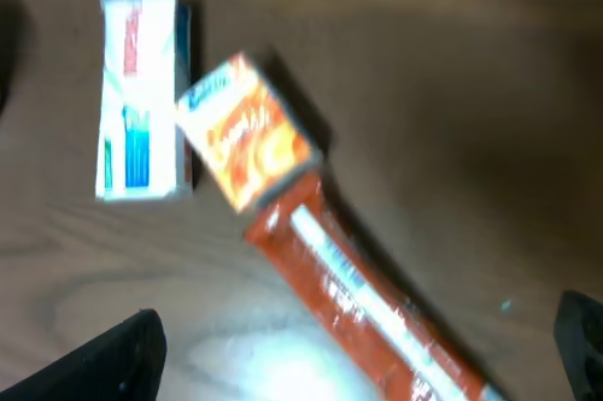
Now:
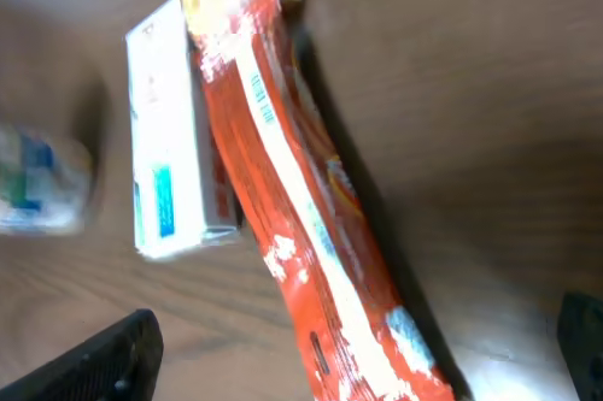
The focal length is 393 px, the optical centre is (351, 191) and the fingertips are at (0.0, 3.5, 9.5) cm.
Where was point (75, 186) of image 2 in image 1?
out of view
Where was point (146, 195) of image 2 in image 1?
[117, 151]
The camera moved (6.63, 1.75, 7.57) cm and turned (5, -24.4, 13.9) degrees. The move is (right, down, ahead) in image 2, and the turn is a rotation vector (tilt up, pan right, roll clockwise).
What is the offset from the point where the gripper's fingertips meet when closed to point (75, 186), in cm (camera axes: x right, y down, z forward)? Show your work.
In image 1: out of view, so can't triangulate
Depth ≈ 26.5 cm
Right of the camera ≈ -18.8 cm
Down from the camera ≈ -0.3 cm
Offset = (right, down, depth) − fingertips = (-18.8, -0.3, 26.5) − (0.0, 3.5, 9.5) = (-18.8, -3.8, 17.0) cm
Between the fingers? no
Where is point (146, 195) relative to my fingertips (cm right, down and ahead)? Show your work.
In image 1: (117, 151)
Lens distortion: small
With the camera's turn undone = (117, 151) rotated by (-5, 24.4, -13.9) degrees = (307, 220)
Shift in x = 307 − 146 = 161 px
Pixels from centre = 307 − 351 = -44 px
Depth = (focal length × move right − pixels from centre × move ahead) / shift = (393 × 6.63 − (-44) × 7.57) / 161 = (2605.59 − (-333.08)) / 161 = 2938.67 / 161 = 18.3 cm
Right of the camera = (x − centre x) × depth / focal length = (146 − 351) × 18.3 / 393 = -9.5 cm
Down from the camera = (y − centre y) × depth / focal length = (195 − 191) × 18.3 / 393 = 0.2 cm
Offset = (right, down, depth) − fingertips = (-9.5, 0.2, 18.3) − (0.0, 3.5, 9.5) = (-9.5, -3.3, 8.8) cm
Between the fingers? no
